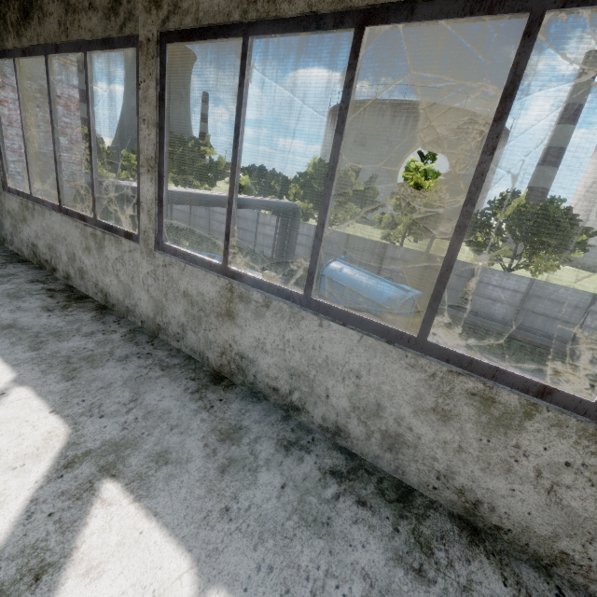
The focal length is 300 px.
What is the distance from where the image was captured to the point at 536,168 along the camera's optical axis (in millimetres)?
61500

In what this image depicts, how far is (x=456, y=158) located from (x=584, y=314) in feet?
242

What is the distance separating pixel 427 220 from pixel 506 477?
994 inches

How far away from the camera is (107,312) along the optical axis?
3066 millimetres

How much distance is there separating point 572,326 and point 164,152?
2213cm

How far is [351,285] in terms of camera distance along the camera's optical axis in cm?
1520

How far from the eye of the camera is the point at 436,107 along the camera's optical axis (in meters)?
71.7

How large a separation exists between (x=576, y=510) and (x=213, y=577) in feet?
5.34

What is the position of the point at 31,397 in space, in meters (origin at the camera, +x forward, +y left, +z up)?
(1.88, 1.69, -0.63)

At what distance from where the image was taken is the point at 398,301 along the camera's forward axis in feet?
42.5

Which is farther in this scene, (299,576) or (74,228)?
(74,228)

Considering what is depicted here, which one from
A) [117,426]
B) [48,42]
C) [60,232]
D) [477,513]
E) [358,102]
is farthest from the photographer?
[358,102]

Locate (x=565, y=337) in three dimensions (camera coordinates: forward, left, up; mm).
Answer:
(17094, -15304, -2217)

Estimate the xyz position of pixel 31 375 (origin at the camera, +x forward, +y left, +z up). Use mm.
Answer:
(2061, 1845, -531)

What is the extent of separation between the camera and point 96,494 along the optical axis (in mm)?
1419

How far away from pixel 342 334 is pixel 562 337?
21.5 m

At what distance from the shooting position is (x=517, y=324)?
715 inches

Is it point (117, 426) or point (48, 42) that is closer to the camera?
point (117, 426)

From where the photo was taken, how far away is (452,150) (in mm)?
74875

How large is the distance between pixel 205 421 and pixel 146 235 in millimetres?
1633

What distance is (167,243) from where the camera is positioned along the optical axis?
250 centimetres

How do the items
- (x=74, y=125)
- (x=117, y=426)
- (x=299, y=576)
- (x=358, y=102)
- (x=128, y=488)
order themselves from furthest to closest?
(x=358, y=102) → (x=74, y=125) → (x=117, y=426) → (x=128, y=488) → (x=299, y=576)

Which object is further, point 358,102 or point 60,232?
point 358,102
